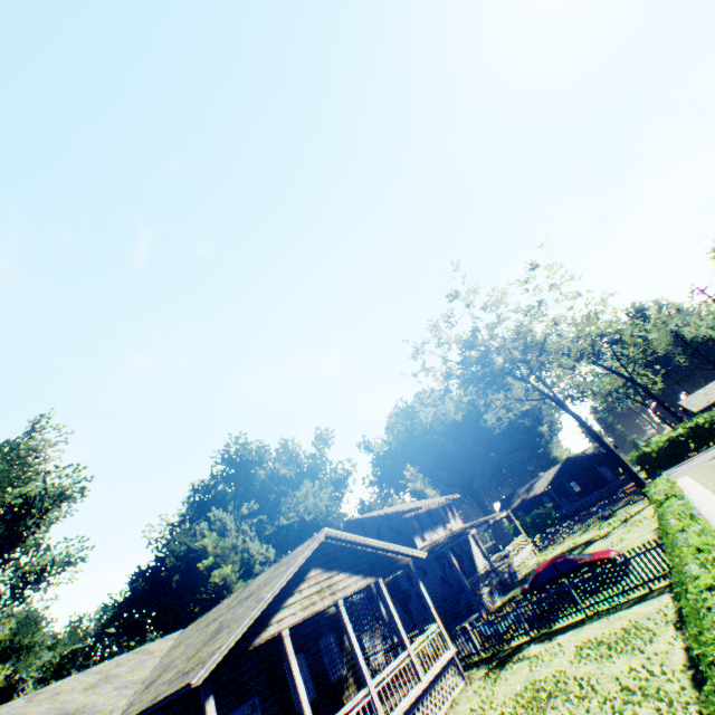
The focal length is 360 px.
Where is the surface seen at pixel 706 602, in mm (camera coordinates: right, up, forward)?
(5394, -3789, 5523)

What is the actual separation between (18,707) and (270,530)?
3299cm

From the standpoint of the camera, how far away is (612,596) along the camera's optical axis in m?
13.4

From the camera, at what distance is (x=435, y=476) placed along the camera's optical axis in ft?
253

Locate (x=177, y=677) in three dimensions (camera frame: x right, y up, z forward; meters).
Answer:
(-4.53, -8.04, 8.98)

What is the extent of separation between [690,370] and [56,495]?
361 feet

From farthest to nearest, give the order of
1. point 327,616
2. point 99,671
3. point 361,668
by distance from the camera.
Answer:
point 327,616, point 99,671, point 361,668

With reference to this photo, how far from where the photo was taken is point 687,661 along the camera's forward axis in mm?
8070

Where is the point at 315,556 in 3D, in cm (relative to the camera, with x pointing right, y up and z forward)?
(-151, -719, 1290)

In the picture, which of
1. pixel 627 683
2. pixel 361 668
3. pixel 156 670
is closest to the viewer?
pixel 627 683

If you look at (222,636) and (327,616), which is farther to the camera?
(327,616)

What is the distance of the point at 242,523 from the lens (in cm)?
4128

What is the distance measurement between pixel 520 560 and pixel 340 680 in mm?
20767

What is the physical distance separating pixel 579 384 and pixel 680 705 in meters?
30.2

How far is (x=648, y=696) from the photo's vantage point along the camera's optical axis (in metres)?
7.70

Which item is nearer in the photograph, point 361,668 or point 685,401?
point 361,668

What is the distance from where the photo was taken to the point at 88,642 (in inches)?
2154

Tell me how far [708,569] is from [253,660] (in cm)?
1389

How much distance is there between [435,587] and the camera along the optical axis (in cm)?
2811

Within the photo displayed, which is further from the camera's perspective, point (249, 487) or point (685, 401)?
point (685, 401)

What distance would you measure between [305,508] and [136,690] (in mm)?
30575

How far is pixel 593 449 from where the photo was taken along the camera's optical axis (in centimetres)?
5841

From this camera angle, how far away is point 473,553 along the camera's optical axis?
35.4 meters
